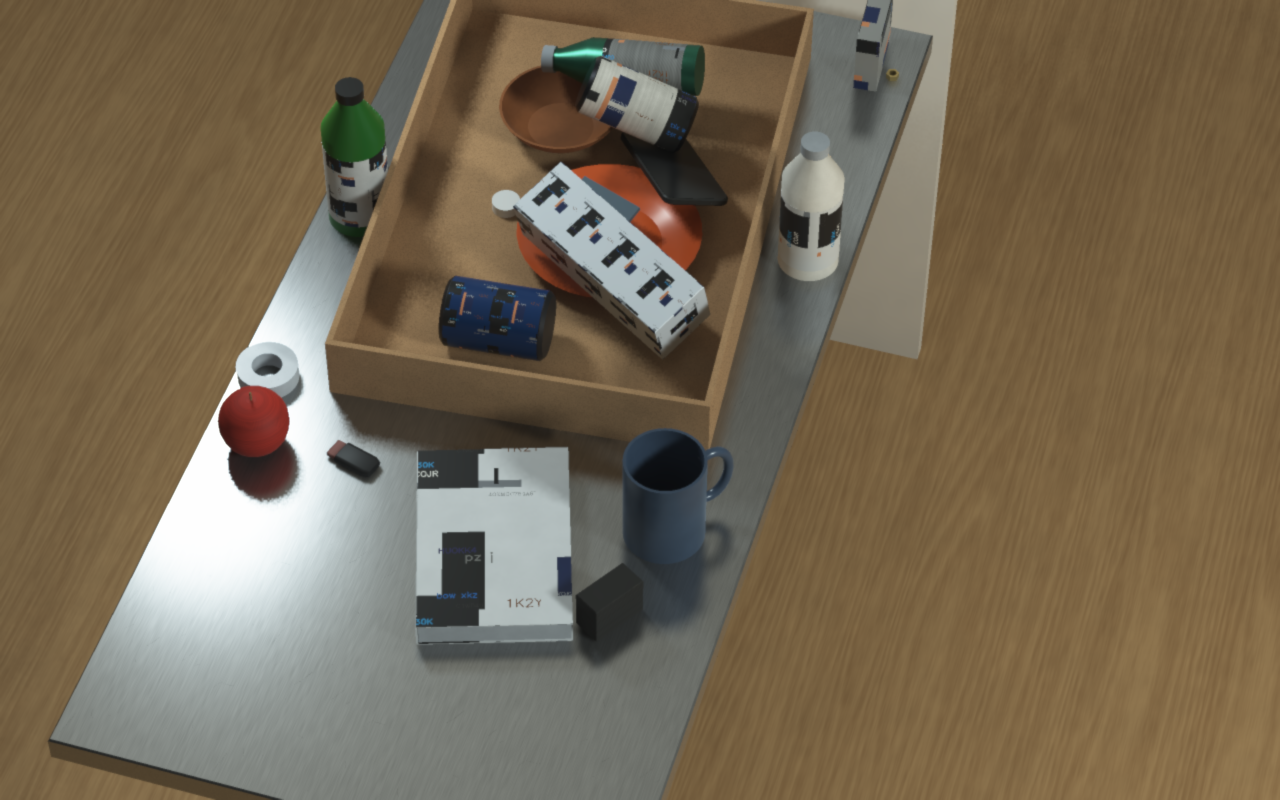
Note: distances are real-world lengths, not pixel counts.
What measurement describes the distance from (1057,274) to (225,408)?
1449 mm

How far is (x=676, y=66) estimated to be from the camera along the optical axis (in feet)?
11.93

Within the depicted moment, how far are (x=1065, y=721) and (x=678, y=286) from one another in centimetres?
85.9

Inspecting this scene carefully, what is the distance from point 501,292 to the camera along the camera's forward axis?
3443mm

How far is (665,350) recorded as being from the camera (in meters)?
3.46

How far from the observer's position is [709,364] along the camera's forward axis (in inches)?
136.94

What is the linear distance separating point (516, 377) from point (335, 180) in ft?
1.10

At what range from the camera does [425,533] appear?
329.8 cm

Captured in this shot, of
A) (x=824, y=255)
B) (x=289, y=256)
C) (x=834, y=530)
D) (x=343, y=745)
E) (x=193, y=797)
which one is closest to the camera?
(x=343, y=745)

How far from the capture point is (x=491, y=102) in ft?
12.24

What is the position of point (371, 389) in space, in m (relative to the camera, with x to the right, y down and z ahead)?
(-0.277, -0.011, 3.437)

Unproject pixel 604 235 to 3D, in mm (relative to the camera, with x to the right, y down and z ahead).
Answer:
(-37, -171, 3460)

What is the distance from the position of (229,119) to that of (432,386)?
1.30 m

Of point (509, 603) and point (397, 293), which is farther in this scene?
point (397, 293)

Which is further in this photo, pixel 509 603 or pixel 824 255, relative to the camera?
pixel 824 255

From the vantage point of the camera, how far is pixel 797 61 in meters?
3.67

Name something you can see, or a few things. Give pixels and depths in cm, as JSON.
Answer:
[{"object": "mug", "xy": [668, 494], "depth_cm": 322.7}, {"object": "cap", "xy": [504, 203], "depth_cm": 361.2}]

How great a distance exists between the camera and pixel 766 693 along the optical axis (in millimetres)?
3976
